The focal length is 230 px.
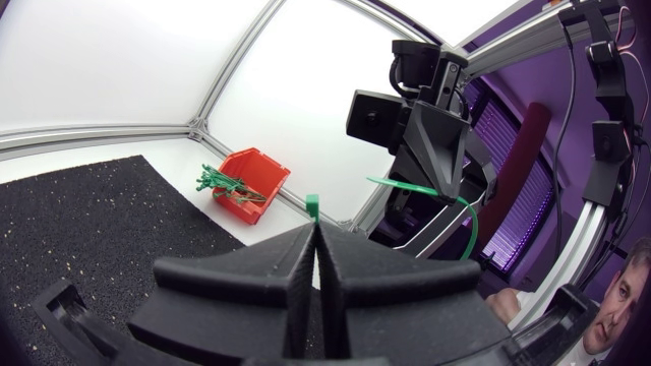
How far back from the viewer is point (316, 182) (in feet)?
2.690

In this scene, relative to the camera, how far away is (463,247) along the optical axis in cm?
93.3

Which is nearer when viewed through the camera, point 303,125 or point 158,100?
point 158,100

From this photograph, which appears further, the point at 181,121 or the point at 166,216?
the point at 181,121

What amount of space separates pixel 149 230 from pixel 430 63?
18.29 inches

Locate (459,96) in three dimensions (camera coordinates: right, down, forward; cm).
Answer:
(17.5, -8.5, 23.4)

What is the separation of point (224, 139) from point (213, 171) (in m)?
0.399

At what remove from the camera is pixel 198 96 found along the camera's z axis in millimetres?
742

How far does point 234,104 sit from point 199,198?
0.436 metres

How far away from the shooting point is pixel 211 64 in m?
0.691

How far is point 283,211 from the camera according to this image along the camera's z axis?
2.405ft

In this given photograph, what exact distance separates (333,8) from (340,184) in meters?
0.661

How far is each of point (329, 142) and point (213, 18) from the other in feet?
1.865

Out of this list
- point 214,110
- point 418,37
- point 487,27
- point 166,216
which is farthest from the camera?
point 214,110

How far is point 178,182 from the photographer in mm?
494

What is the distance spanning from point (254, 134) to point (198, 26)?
0.432 metres

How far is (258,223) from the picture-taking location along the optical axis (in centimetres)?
57.9

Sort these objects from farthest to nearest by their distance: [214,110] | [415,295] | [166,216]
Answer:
[214,110] > [166,216] > [415,295]

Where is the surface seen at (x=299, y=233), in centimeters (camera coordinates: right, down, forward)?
(-0.6, 2.6, 8.5)

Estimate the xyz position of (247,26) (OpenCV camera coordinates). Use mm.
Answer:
(-256, -522, 727)

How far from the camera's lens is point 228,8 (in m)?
0.569

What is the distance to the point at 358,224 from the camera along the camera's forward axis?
2.623ft

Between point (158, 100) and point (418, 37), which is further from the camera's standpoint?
point (418, 37)
